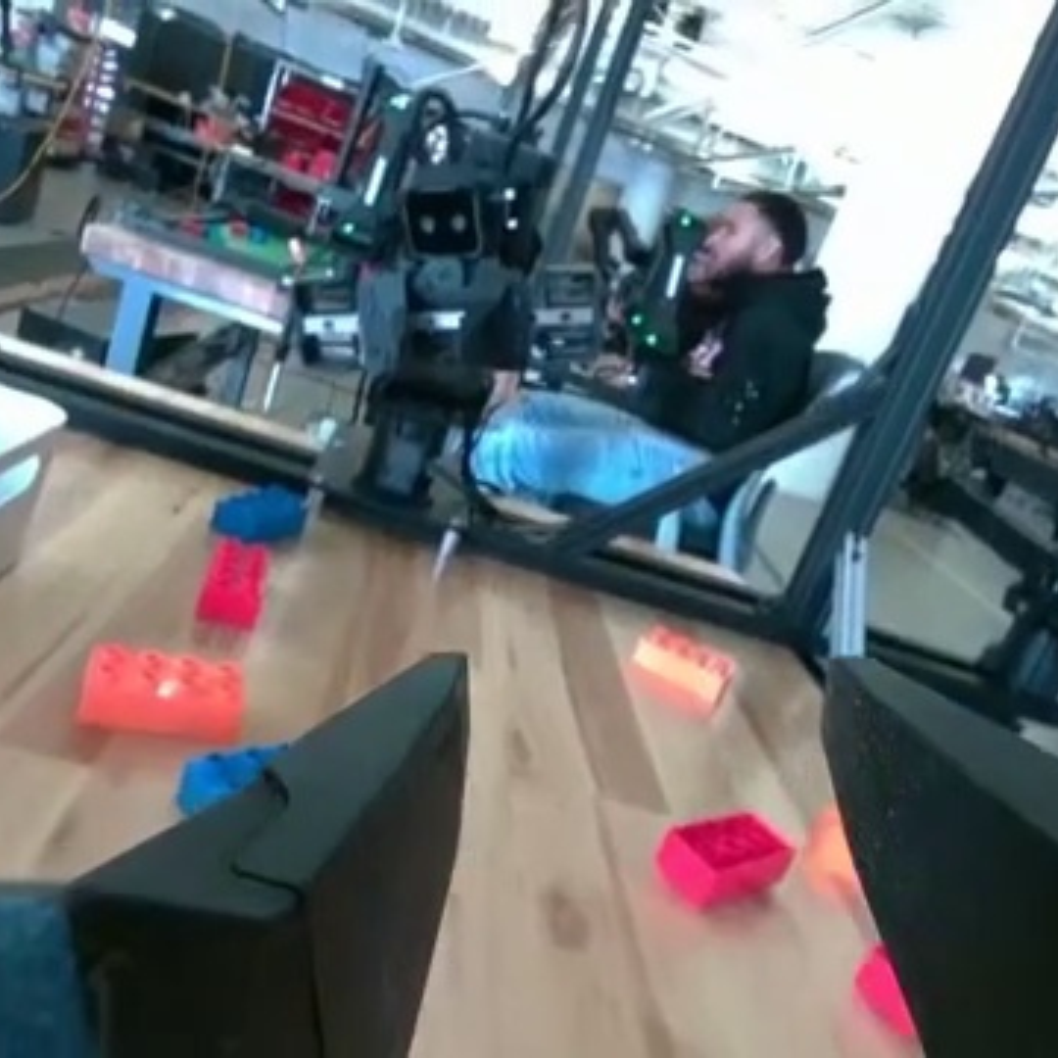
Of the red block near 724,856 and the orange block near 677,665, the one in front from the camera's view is the red block.
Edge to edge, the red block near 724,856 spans 3.7 cm.
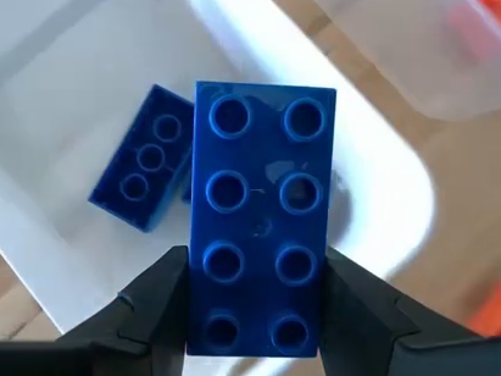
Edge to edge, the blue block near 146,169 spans 3.3 cm.
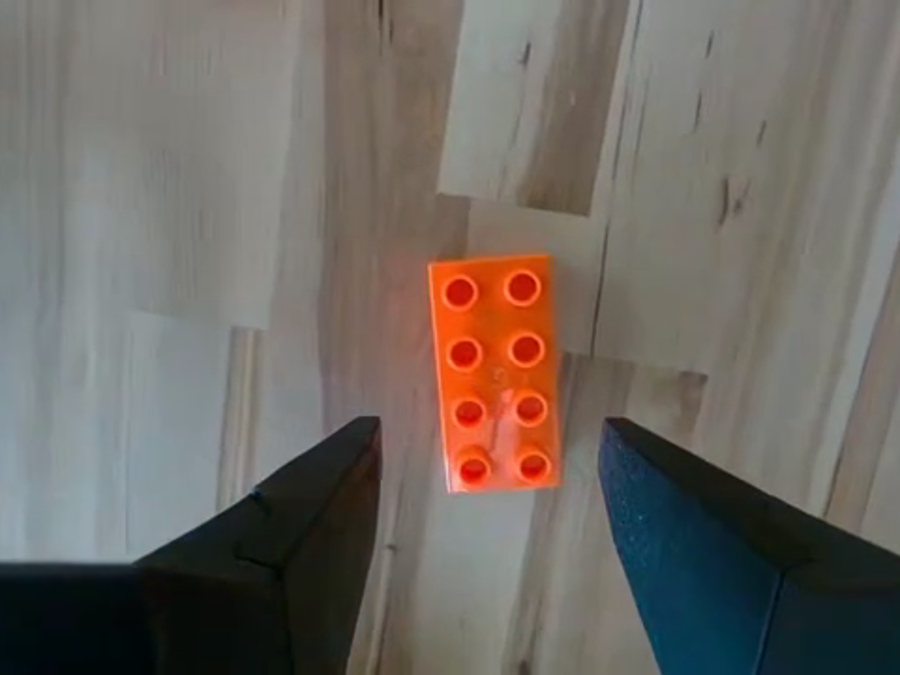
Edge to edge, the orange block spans 3.2 cm.
